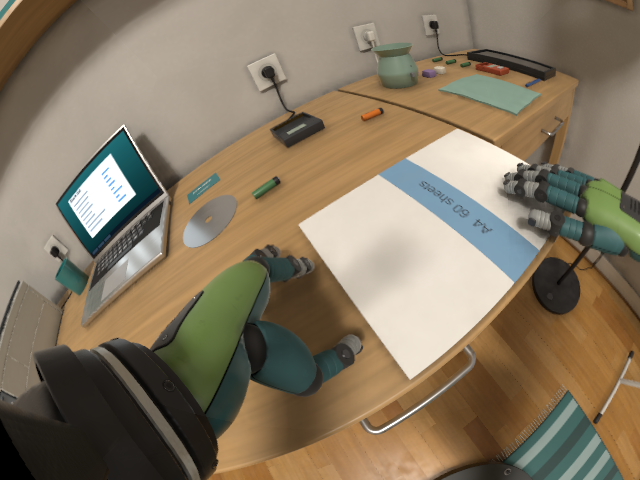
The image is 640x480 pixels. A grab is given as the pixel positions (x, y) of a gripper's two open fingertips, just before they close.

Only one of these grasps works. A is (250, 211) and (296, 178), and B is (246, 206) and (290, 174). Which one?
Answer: B

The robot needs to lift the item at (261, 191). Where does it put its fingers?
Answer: [[250, 200], [286, 179]]

